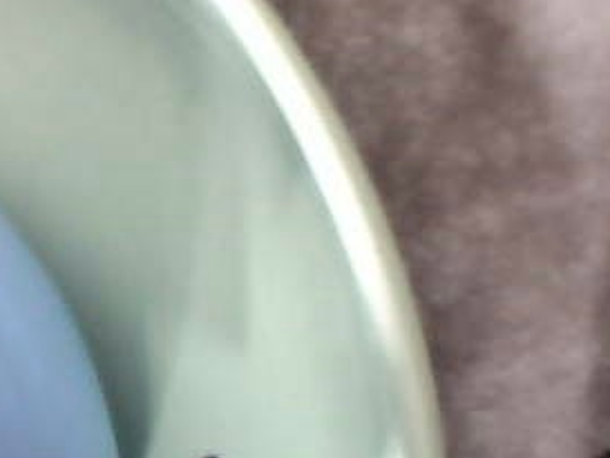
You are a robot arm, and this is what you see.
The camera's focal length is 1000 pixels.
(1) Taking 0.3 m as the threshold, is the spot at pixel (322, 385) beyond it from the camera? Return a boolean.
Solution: False
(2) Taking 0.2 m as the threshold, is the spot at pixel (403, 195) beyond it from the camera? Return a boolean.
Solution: False
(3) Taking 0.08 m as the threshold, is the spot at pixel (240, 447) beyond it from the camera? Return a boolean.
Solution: True
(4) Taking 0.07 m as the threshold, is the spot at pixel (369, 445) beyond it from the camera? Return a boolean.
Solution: True
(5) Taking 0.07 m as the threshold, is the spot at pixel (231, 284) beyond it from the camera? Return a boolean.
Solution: True
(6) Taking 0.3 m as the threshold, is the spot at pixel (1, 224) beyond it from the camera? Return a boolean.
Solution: False
